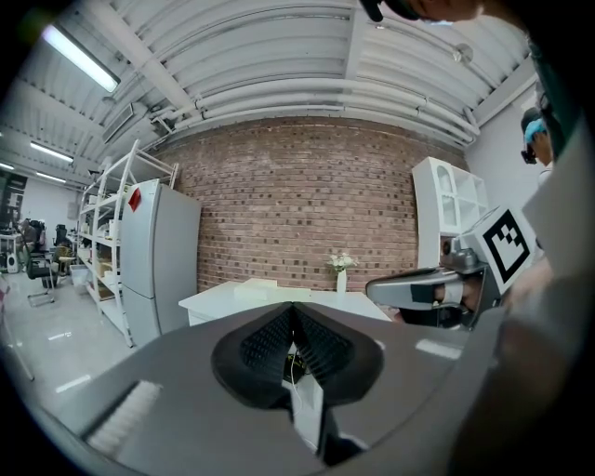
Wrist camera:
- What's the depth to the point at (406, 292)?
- approx. 0.11 meters
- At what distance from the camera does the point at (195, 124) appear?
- approx. 1.22 meters
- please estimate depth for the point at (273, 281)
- approx. 1.21 meters
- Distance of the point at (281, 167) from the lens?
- approx. 1.29 meters
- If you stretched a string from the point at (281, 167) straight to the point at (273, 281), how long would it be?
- approx. 1.08 meters
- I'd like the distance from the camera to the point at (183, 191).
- approx. 1.38 meters
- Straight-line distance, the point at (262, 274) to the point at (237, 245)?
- approx. 0.36 meters
